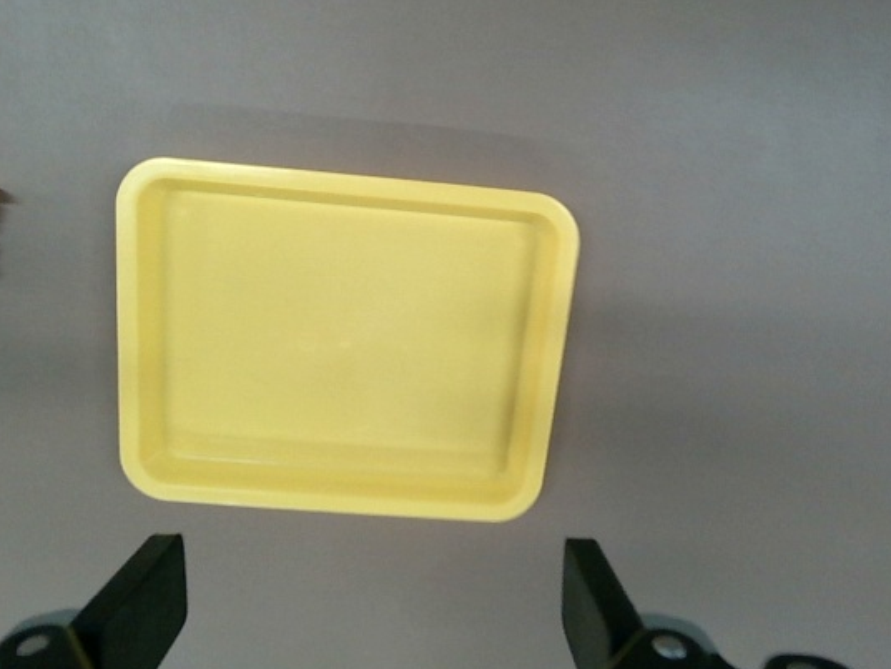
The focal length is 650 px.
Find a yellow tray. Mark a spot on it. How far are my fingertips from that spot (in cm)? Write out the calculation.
Where the fingertips would meet: at (382, 553), depth ~ 16.4 cm
Yellow tray: at (140, 335), depth ~ 48.2 cm
Ahead = object depth - fingertip depth = 48.2 - 16.4 = 31.8 cm
Right of the fingertips ~ -20.3 cm
Down from the fingertips ~ -4.7 cm
Total distance = sqrt(ahead**2 + right**2 + down**2) = sqrt(31.8**2 + (-20.3)**2 + (-4.7)**2) = 38.0 cm
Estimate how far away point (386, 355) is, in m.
0.515
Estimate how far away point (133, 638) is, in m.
0.122
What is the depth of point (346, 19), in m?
0.459
